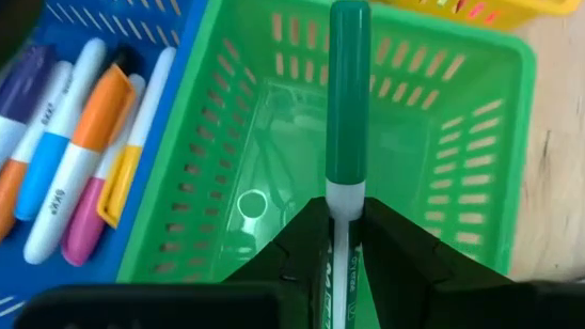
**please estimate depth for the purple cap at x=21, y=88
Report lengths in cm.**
15.3 cm.

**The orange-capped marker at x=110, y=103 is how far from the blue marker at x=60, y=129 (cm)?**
2.8 cm.

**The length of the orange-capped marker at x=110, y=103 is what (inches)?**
3.8 in.

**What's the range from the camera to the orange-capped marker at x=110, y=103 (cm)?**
14.7 cm.

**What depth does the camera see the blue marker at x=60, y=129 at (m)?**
0.152 m.

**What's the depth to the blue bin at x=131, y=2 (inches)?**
5.7 in.

